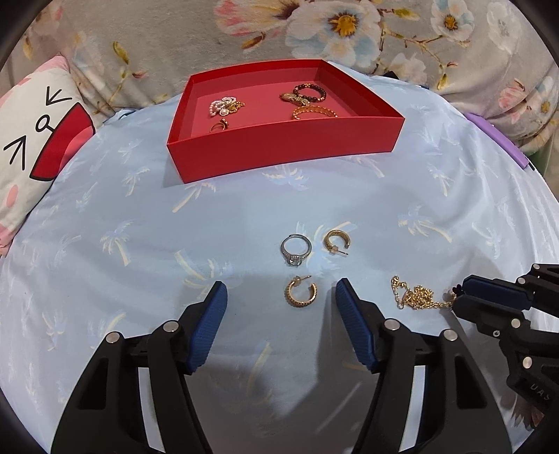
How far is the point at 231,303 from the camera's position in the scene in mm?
120

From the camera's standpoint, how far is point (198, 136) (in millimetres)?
157

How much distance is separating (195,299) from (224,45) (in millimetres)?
467

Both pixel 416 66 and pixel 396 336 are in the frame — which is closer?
pixel 396 336

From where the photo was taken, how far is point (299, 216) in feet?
0.530

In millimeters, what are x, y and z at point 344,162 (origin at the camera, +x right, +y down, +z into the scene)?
(66, -65, 206)

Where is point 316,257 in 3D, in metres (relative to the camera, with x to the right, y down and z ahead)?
(0.024, 0.021, 0.139)

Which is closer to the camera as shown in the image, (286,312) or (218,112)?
(286,312)

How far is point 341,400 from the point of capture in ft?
0.268

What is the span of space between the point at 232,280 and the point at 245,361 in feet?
0.167

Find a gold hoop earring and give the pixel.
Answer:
[301,295]

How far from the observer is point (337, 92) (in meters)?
0.301

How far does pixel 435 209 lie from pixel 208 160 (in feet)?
0.712

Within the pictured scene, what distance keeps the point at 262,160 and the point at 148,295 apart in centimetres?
15.1

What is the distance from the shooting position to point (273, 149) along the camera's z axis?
7.41 inches

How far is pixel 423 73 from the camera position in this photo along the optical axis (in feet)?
1.215

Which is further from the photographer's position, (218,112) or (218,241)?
(218,112)

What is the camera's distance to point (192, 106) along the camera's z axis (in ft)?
0.885
